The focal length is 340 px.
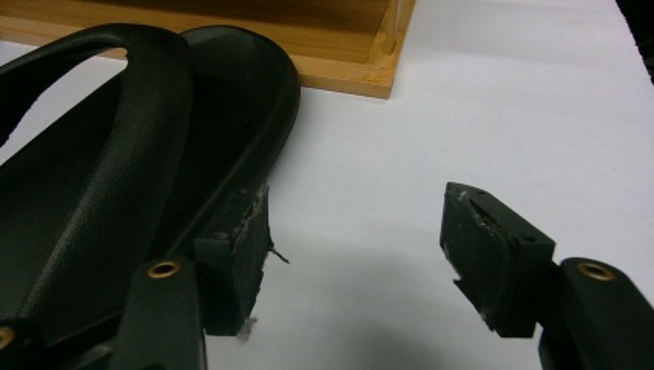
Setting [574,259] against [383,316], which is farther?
[383,316]

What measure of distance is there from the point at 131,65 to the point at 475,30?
23.9cm

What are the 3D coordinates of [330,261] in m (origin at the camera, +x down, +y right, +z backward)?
(0.033, 0.002, -0.144)

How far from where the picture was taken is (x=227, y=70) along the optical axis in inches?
7.70

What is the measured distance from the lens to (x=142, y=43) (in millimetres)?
138

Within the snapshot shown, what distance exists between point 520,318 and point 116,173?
0.383ft

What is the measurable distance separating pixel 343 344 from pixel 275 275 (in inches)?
1.53

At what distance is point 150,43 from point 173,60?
1.3 centimetres

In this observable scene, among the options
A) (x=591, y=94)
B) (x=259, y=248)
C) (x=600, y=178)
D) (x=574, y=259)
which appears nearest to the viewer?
(x=574, y=259)

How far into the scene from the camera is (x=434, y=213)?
157mm

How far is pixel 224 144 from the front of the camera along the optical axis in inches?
6.17

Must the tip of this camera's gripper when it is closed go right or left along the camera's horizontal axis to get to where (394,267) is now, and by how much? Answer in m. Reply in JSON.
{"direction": "right", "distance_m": 0.020}

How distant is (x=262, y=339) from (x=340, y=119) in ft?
0.413

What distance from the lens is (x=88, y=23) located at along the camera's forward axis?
0.273m

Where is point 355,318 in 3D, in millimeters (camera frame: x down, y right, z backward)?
(52, 11, -130)

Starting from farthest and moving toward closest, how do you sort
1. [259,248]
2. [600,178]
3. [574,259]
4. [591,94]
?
1. [591,94]
2. [600,178]
3. [259,248]
4. [574,259]

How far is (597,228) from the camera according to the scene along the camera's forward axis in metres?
0.149

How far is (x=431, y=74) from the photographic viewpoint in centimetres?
22.3

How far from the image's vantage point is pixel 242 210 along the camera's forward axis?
0.273 feet

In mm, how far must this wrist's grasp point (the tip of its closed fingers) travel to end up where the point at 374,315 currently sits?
49

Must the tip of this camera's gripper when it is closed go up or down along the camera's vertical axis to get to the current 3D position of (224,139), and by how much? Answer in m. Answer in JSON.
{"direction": "up", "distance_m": 0.028}

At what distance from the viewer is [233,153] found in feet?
0.498

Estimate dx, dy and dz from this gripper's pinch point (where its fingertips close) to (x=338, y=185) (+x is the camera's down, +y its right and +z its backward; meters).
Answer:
(-0.006, -0.003, -0.057)

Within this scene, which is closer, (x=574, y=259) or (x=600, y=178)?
(x=574, y=259)

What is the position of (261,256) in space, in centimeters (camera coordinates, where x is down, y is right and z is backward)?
(1.9, -1.7, -8.9)

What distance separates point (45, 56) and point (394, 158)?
0.528ft
